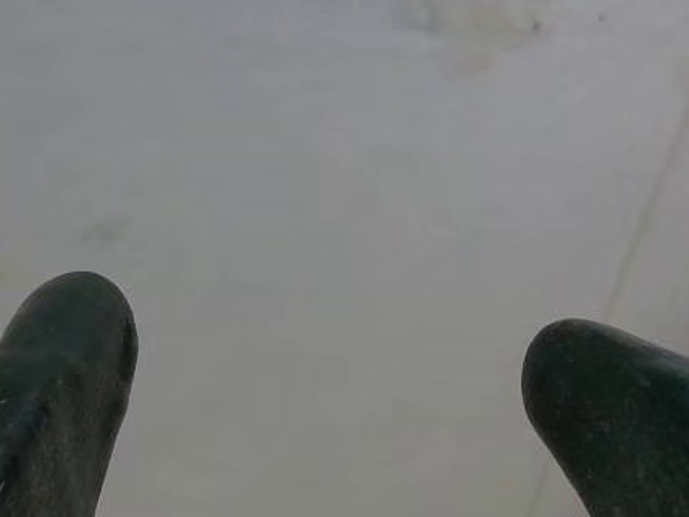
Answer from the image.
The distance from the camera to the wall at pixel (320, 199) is 45 centimetres.
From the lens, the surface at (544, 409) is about 10 centimetres away.
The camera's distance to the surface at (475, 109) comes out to 47 centimetres.
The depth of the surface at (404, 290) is 52 centimetres.
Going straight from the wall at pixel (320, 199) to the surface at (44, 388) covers 39 centimetres.
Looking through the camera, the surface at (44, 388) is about 7 centimetres away.
